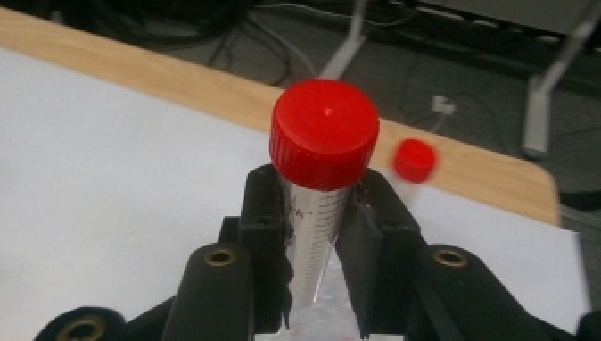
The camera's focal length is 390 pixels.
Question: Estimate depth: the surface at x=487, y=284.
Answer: 6.4 centimeters.

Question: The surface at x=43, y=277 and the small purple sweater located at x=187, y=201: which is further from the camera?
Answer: I can't tell, because I don't see any small purple sweater.

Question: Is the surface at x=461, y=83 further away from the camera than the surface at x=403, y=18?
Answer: no

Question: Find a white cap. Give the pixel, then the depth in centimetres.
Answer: I don't see any white cap in this image.

